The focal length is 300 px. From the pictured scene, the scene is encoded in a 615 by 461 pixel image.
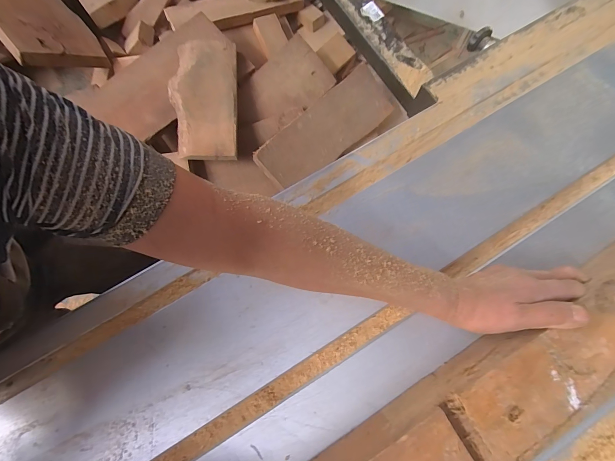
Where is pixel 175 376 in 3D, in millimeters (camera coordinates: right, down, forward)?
(-162, 180, 368)

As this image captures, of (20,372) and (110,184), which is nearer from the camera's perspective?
(110,184)

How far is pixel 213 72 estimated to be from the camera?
1101 mm

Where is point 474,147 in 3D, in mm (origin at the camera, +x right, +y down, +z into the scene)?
(245, -122, 439)

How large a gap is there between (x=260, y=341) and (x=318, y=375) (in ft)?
0.274

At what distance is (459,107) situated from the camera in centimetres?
45.6

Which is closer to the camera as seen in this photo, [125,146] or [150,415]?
[125,146]

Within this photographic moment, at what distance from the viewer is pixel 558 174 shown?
0.430 metres

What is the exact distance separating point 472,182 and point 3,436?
2.214 feet

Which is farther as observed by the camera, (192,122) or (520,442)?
(192,122)

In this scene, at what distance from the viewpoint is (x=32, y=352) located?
378mm

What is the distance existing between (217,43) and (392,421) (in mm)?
1270

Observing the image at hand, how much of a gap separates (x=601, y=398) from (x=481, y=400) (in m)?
0.113

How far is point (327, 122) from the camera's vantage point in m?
1.366

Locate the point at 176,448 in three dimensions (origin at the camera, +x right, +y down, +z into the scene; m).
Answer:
(-0.155, 0.258, 0.354)

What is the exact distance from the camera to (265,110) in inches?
50.23

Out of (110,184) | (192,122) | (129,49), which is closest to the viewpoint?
(110,184)

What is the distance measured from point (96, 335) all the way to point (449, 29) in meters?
1.848

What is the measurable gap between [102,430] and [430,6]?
4.936 ft

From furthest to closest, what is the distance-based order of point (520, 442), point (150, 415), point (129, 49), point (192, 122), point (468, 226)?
point (129, 49), point (192, 122), point (468, 226), point (150, 415), point (520, 442)

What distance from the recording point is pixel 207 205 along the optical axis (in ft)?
0.794

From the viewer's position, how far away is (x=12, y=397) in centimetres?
36.4

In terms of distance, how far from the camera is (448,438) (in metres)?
0.276
